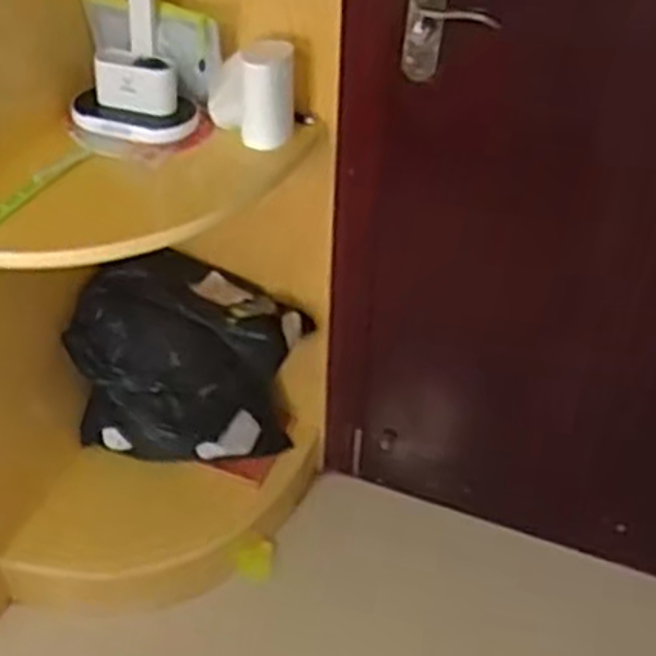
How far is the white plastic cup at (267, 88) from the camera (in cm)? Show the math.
Edge pixels: (268, 39), (267, 151)
Actual size ≈ 15.5 cm
Size in pixels = √((268 - 267)² + (151 - 39)²) = 112 px
Focal length ≈ 950 px
Distance from the camera = focal length × actual size / size in pixels = 950 × 15.5 / 112 = 131.5 cm
